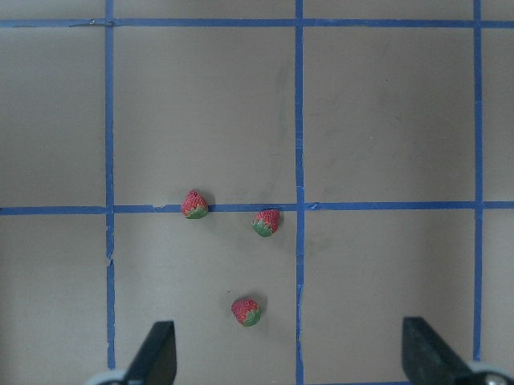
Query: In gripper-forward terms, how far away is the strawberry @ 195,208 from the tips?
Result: For the fingertips to be even with the strawberry @ 195,208, the arm must advance 29.0 cm.
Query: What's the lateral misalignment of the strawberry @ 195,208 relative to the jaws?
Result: With respect to the gripper tips, the lateral displacement of the strawberry @ 195,208 is 9.1 cm to the left.
